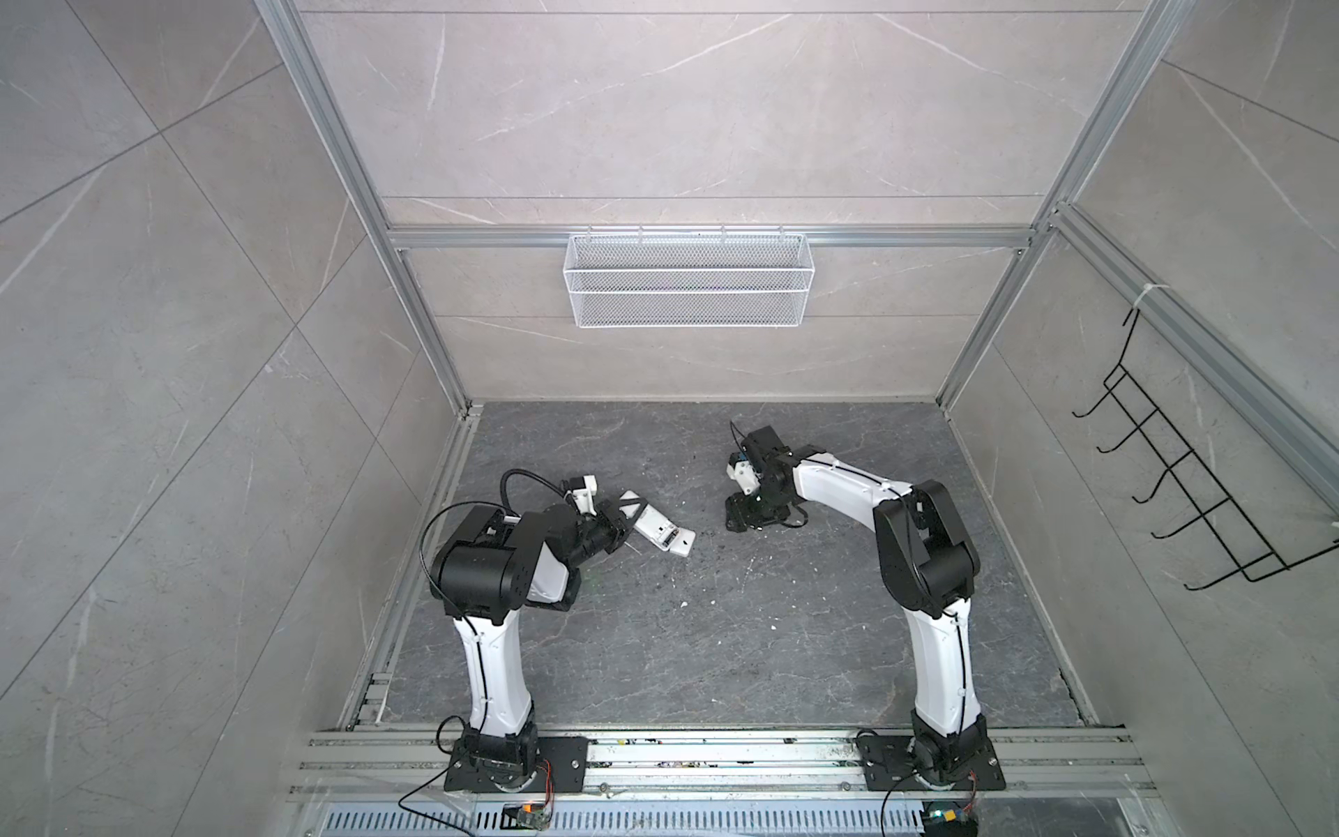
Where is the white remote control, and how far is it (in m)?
(653, 524), 0.941 m
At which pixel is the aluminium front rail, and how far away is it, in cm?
(727, 766), 76.1 cm
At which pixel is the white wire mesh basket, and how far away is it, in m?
(767, 285), 0.899 m
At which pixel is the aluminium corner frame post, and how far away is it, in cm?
(1112, 114), 78.0 cm
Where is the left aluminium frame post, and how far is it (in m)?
(335, 106), 0.777 m
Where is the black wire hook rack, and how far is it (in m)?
(1123, 386), 0.781 m
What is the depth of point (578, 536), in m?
0.836
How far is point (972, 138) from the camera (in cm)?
82.8
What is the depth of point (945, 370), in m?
1.207
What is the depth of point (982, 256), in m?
0.988
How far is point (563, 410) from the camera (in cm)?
121.3
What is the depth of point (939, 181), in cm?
87.4
